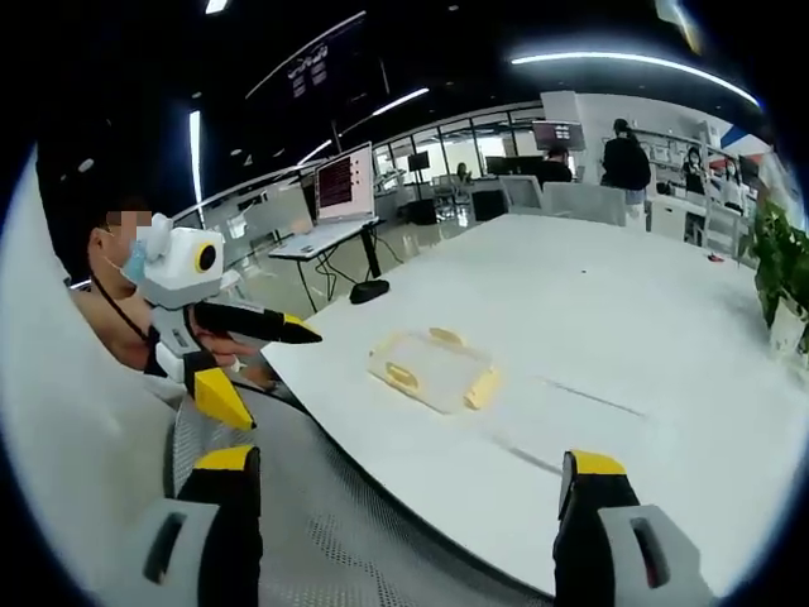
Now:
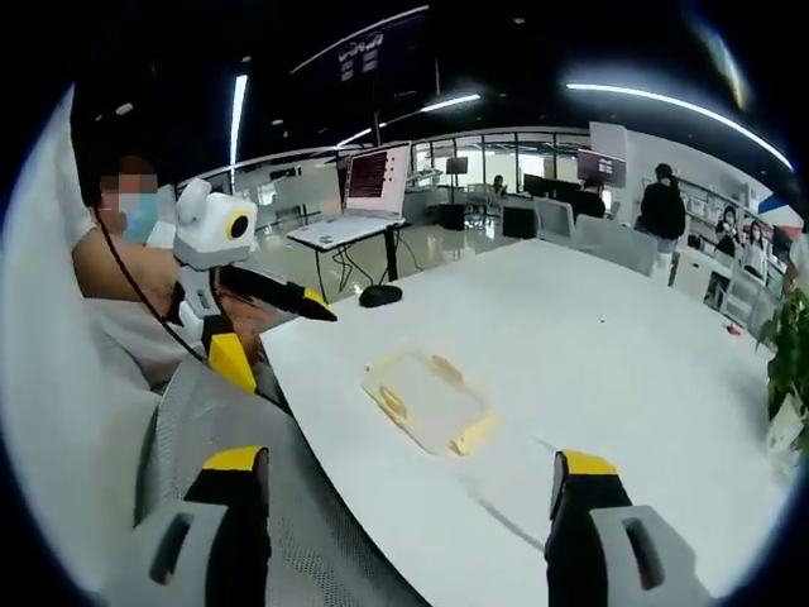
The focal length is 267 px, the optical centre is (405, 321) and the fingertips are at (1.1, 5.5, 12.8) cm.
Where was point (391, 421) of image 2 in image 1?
[402, 394]
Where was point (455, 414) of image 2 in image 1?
[461, 374]
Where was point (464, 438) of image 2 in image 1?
[475, 393]
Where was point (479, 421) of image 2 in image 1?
[485, 375]
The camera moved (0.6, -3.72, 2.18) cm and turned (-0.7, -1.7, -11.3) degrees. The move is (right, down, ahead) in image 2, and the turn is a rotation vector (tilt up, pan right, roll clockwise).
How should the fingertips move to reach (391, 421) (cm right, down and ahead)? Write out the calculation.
In image 1: (402, 394)
Lens distortion: too large to triangulate
Depth ≈ 32.1 cm
Right of the camera ≈ -1.8 cm
Down from the camera ≈ 12.7 cm
From the fingertips = (right, down, depth) − fingertips = (-1.8, 12.7, 32.1) − (1.1, 5.5, 12.8) = (-2.9, 7.2, 19.3) cm
Between the fingers? no
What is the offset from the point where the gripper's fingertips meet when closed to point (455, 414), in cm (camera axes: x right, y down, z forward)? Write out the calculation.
In image 1: (461, 374)
Lens distortion: too large to triangulate
Depth ≈ 32.4 cm
Right of the camera ≈ 6.4 cm
Down from the camera ≈ 11.9 cm
From the fingertips = (right, down, depth) − fingertips = (6.4, 11.9, 32.4) − (1.1, 5.5, 12.8) = (5.3, 6.4, 19.6) cm
Between the fingers? no
